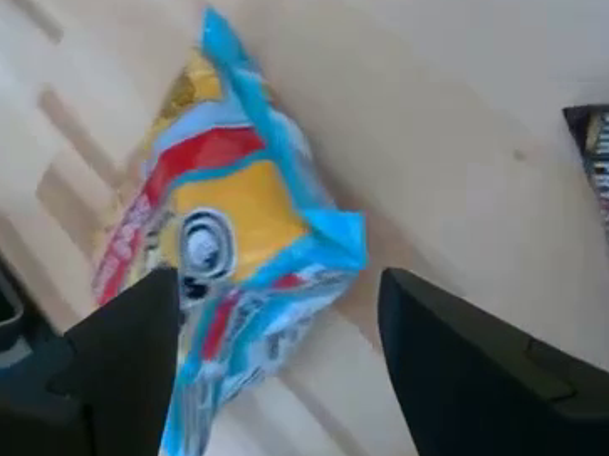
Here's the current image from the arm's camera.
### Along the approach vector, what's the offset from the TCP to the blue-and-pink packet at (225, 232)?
~40 mm

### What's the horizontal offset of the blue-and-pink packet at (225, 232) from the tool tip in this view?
left by 12 mm

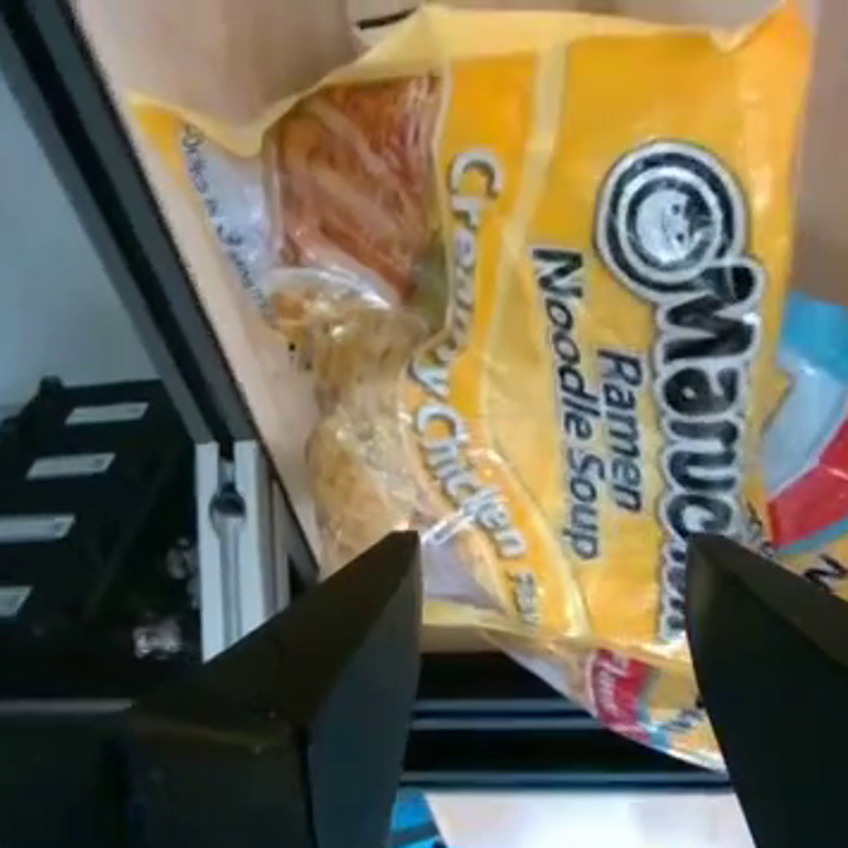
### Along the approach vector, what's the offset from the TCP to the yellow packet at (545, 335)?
~26 mm

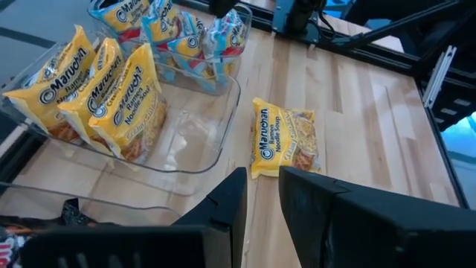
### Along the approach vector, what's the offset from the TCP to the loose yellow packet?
~289 mm

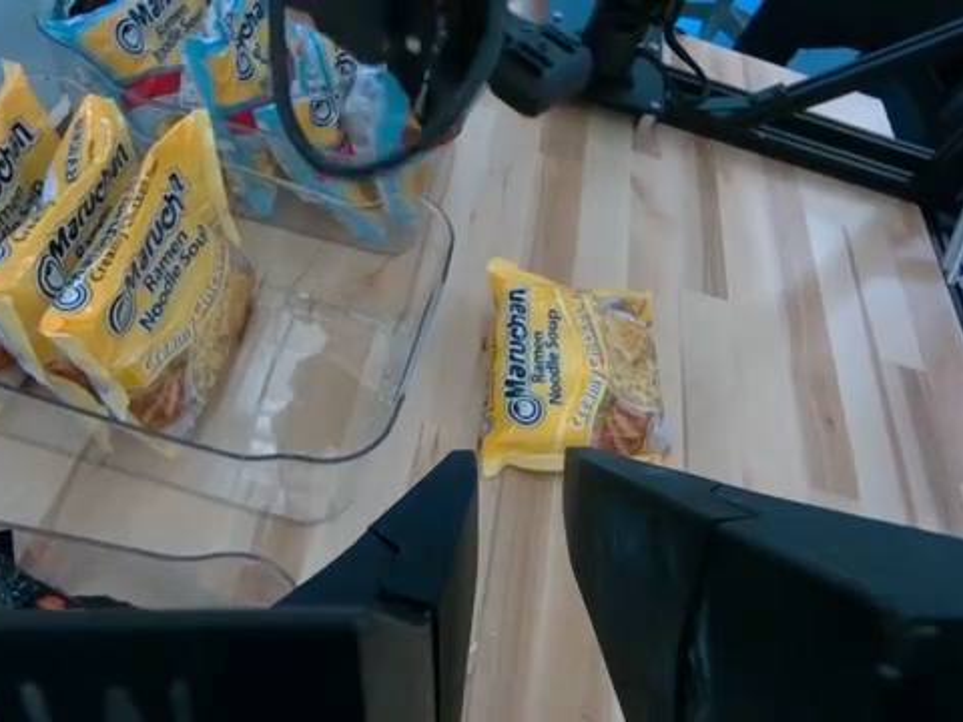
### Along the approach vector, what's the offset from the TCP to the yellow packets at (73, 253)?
~201 mm

